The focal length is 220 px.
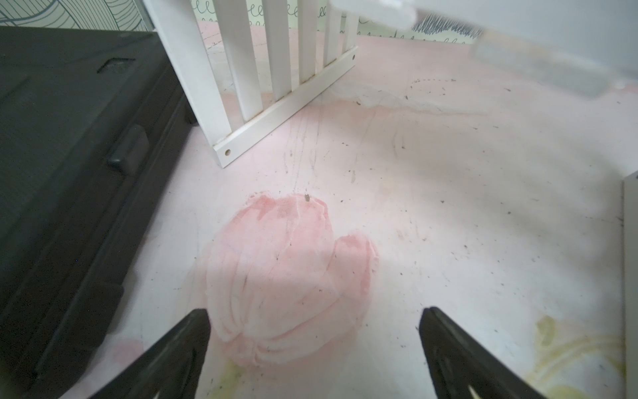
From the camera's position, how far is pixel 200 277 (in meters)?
0.144

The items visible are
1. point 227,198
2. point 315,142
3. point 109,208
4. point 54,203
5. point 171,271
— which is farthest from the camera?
point 315,142

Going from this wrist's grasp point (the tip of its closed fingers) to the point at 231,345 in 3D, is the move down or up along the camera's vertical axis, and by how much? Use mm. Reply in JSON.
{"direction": "down", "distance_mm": 29}

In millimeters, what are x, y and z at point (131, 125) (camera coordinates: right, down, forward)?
(-113, -40, 138)

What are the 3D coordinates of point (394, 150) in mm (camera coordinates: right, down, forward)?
(75, -39, 209)

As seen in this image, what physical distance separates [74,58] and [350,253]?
0.769 ft

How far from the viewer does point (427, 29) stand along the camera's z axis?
35.2cm

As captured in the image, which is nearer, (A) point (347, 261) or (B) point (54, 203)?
(B) point (54, 203)

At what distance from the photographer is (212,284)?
5.60 inches

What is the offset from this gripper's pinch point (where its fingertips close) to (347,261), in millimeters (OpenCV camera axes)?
(22, -8, 57)

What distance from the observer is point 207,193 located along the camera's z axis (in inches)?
7.04

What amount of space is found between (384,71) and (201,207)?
257 mm

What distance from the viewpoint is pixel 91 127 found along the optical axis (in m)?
0.123

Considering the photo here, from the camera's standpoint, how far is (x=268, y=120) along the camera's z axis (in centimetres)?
20.8

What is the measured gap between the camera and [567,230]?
0.553 ft

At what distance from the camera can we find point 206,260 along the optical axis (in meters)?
0.150

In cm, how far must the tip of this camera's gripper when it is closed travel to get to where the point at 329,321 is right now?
4.4

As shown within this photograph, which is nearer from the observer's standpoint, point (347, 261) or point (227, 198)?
point (347, 261)

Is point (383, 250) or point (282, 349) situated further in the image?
point (383, 250)

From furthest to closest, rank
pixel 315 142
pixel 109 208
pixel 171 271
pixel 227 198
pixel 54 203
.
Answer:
pixel 315 142 > pixel 227 198 > pixel 171 271 > pixel 109 208 > pixel 54 203

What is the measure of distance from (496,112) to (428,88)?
75mm

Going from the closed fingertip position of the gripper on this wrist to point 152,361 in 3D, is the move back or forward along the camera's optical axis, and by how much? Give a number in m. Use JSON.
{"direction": "back", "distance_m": 0.029}

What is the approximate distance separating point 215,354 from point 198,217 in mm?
86

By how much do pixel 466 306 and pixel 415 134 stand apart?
14.7 cm

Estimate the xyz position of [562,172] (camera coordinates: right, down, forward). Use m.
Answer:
(0.221, -0.018, 0.200)

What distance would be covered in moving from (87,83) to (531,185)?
0.340 metres

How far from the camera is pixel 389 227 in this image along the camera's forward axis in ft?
0.546
